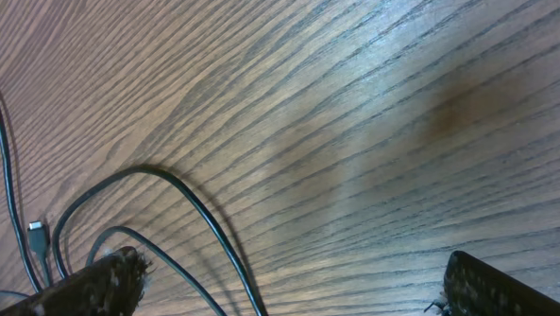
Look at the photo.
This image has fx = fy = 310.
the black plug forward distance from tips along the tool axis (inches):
5.6
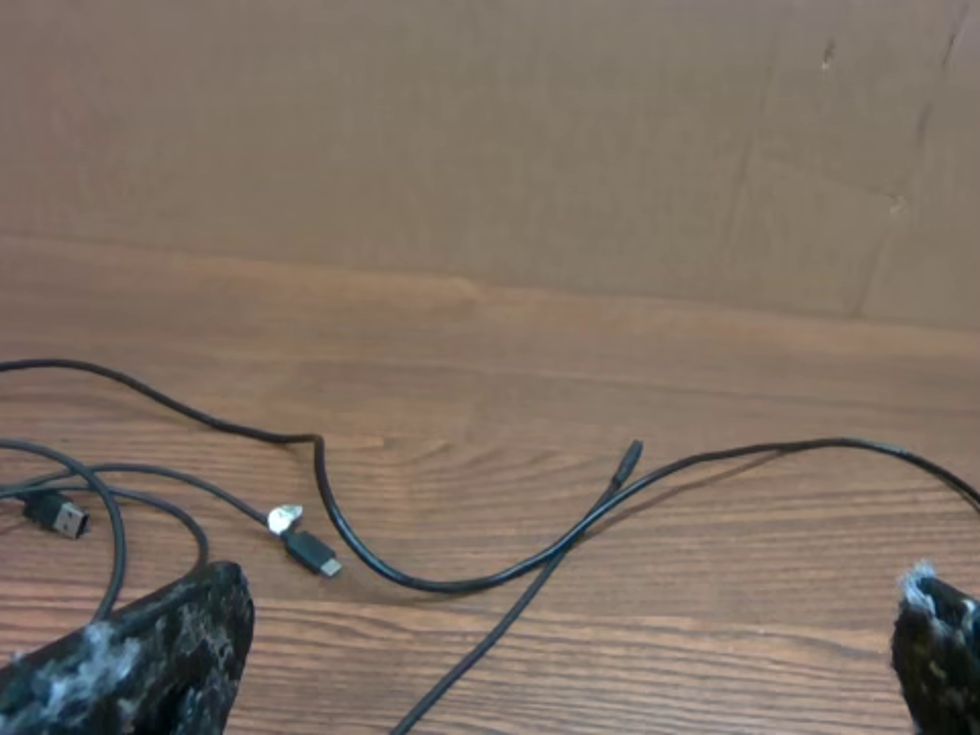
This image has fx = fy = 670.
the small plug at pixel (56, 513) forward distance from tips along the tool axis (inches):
6.7
